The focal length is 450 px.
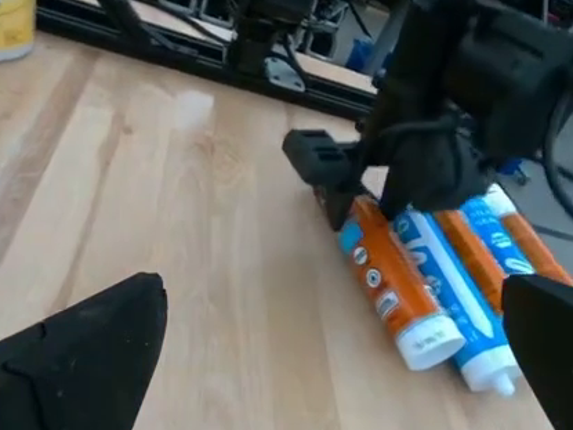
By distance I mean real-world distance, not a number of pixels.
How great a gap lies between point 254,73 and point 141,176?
0.252 meters

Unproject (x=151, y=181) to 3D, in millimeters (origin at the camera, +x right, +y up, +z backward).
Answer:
(-121, 30, -403)

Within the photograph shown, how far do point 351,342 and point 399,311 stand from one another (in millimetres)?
46

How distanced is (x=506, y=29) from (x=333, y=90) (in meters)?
0.396

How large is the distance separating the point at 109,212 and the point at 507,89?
29.8 cm

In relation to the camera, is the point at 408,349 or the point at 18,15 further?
the point at 18,15

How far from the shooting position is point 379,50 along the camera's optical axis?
97.30 inches

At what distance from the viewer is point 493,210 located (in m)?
0.510

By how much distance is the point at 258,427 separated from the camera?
28.3cm

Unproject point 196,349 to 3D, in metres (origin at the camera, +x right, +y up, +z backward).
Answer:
(-0.061, -0.091, -0.305)

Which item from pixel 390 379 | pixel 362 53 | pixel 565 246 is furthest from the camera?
pixel 362 53

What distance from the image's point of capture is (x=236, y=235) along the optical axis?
15.53 inches

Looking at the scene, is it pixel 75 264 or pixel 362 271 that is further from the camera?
pixel 362 271

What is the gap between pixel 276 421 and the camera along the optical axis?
290 millimetres

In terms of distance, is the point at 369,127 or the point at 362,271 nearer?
the point at 369,127

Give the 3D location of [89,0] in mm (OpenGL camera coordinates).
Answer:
(-251, 272, -564)

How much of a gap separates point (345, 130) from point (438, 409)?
377mm

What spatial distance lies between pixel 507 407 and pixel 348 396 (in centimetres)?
14.8

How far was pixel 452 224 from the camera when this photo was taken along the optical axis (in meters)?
0.452

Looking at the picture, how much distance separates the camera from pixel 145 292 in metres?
0.091

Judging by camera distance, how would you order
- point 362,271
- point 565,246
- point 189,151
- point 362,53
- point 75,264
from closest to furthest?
point 75,264
point 362,271
point 189,151
point 565,246
point 362,53

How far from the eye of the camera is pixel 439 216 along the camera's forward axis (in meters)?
0.462

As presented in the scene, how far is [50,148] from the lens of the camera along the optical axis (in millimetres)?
387
